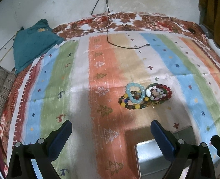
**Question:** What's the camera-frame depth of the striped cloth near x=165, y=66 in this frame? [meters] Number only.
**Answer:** 0.343

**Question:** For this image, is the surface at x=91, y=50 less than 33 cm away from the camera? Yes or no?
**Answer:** No.

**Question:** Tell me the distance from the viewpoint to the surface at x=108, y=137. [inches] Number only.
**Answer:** 8.3

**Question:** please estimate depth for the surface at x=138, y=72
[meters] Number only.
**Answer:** 0.333

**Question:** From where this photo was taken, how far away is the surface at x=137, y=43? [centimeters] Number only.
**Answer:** 44.9

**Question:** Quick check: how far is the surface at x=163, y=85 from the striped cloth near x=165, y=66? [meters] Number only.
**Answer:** 0.116

